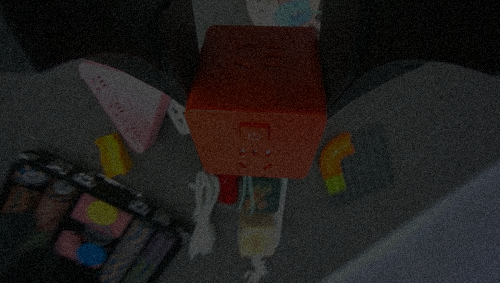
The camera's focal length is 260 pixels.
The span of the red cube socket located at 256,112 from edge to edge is 56 millimetres.
